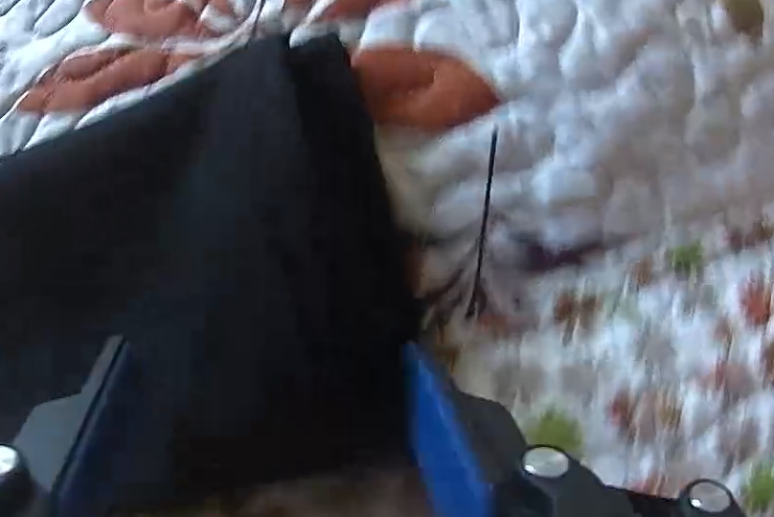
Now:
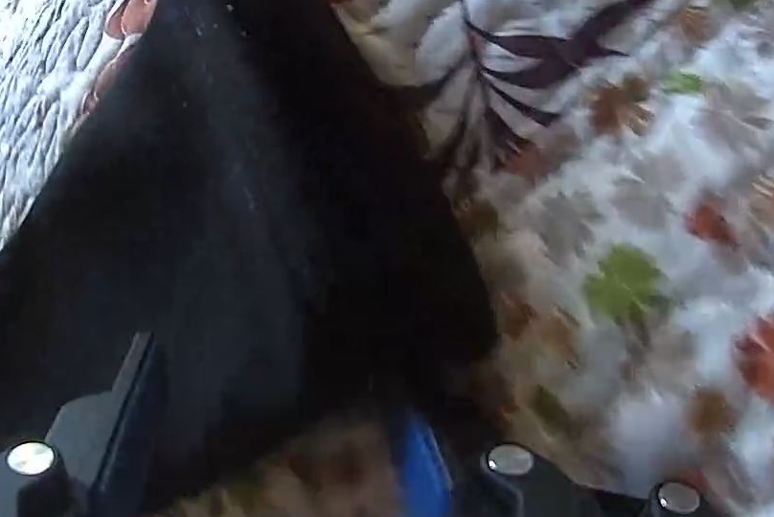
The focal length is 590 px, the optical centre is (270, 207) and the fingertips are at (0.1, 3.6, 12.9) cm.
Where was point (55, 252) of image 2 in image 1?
out of view
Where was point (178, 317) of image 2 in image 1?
[143, 344]
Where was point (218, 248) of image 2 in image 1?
[208, 296]
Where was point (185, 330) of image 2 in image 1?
[151, 358]
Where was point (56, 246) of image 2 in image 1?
out of view
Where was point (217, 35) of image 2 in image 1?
[271, 120]
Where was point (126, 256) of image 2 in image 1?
[77, 268]
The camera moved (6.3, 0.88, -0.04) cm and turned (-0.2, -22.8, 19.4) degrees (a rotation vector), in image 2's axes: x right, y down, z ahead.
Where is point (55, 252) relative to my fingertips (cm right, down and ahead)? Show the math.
In image 1: out of view, so can't triangulate
Depth by eye ~ 19.1 cm
Right of the camera ~ -7.3 cm
Down from the camera ~ 1.5 cm
From the fingertips = (right, down, depth) - fingertips = (-7.3, 1.5, 19.1) - (0.1, 3.6, 12.9) = (-7.4, -2.1, 6.2) cm
If I closed now, would that point be between the fingertips? no
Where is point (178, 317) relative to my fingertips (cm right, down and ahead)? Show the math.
In image 1: (143, 344)
Lens distortion: small
Without the rotation = (143, 344) rotated by (0.2, 22.8, -19.4) degrees = (430, 338)
Parallax in x = 430 - 178 = 252 px
Pixels from centre = 430 - 270 = 160 px
Depth = (focal length * move right - pixels from centre * move ahead) / parallax = (590 * 6.3 - 160 * (-0.04)) / 252 = (3717 - (-6.4)) / 252 = 3723.4 / 252 = 14.8 cm
Right of the camera = (x - centre x) * depth / focal length = (178 - 270) * 14.8 / 590 = -2.3 cm
Down from the camera = (y - centre y) * depth / focal length = (317 - 207) * 14.8 / 590 = 2.8 cm
From the fingertips = (right, down, depth) - fingertips = (-2.3, 2.8, 14.8) - (0.1, 3.6, 12.9) = (-2.4, -0.8, 1.9) cm
If I closed now, would that point be between the fingertips? no
